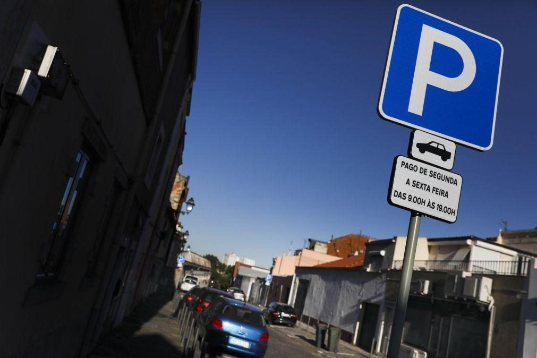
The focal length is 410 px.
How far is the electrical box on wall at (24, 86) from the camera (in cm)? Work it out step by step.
Edges: (8, 78), (39, 91)
Physical size ≈ 26.2 cm
Size in the image = √((39 - 8)² + (91 - 78)²) = 34 px
Distance from the camera = focal length × physical size / size in the image = 410 × 26.2 / 34 = 315.9 cm
